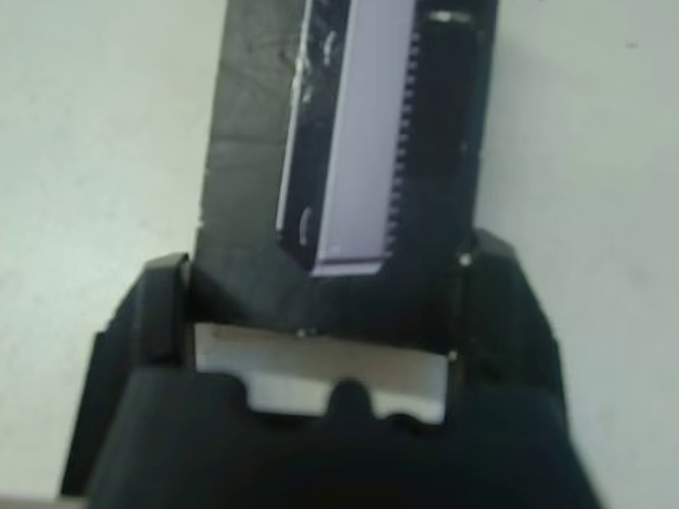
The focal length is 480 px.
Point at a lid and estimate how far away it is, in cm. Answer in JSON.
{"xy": [357, 98], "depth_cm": 10.0}
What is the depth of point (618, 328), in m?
0.121
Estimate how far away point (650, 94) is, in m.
0.142
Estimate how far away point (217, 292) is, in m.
0.100
